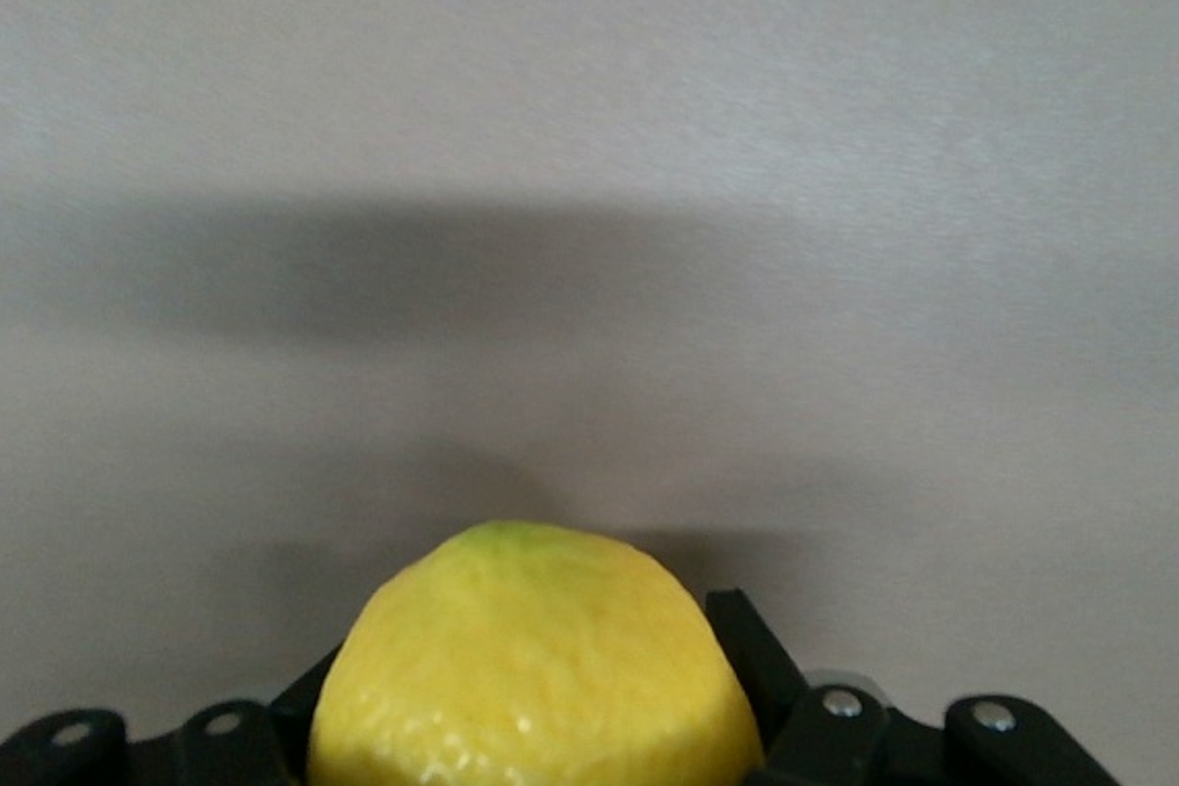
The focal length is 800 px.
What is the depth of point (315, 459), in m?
0.17
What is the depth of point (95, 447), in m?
0.17
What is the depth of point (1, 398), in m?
0.17
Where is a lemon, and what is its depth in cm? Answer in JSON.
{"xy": [531, 669], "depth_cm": 10.5}
